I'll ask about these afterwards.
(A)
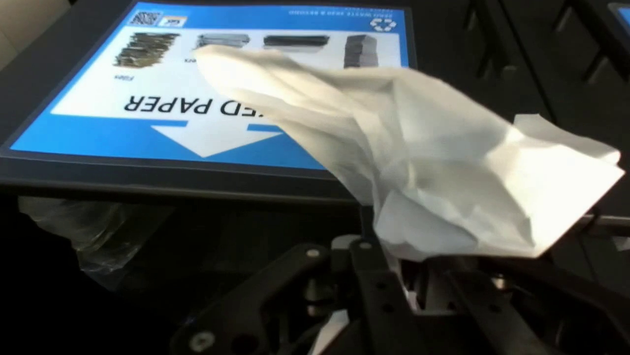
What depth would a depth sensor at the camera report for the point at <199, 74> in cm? Somewhere near 29.6 cm.
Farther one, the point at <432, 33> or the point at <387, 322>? The point at <432, 33> lies farther out.
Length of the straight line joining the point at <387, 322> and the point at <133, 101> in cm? It comes to 26.6 cm.
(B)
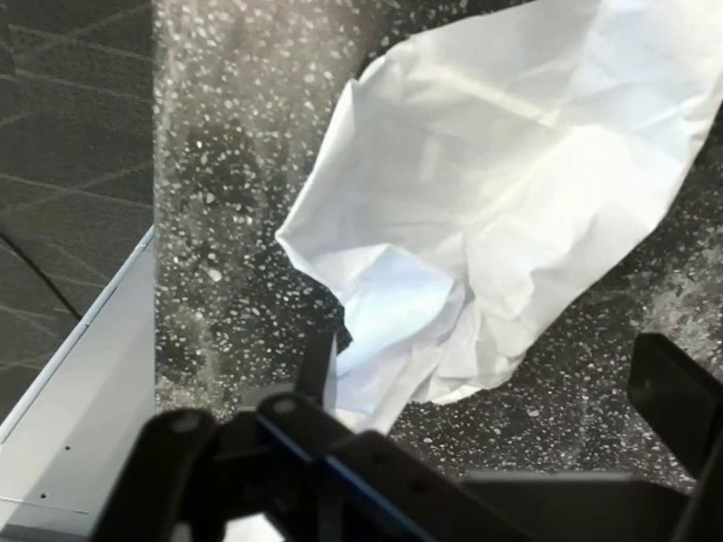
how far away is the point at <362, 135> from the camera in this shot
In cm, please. 16.4 cm.
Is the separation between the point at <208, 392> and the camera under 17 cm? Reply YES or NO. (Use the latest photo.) NO
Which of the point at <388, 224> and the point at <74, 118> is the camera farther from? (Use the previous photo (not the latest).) The point at <74, 118> sits farther back.
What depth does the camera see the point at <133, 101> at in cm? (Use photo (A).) About 27.6 cm from the camera.
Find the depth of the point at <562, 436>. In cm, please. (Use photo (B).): Roughly 26.0 cm from the viewpoint.
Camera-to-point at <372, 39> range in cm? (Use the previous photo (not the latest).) About 32.2 cm.
